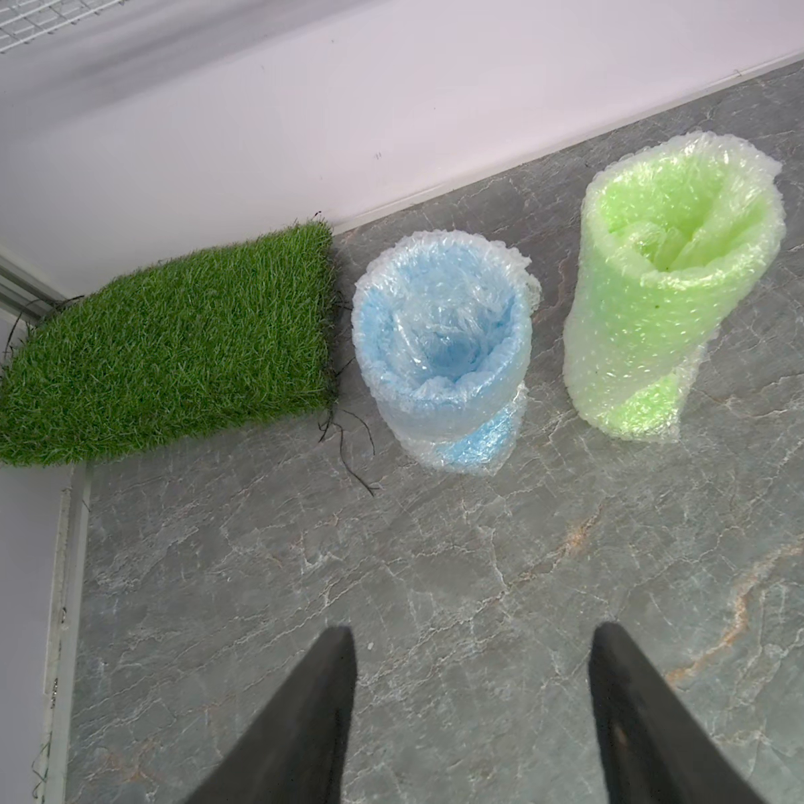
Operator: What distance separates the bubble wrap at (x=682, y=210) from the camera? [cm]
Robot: About 24.9 centimetres
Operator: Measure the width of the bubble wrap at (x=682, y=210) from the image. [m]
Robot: About 0.081 metres
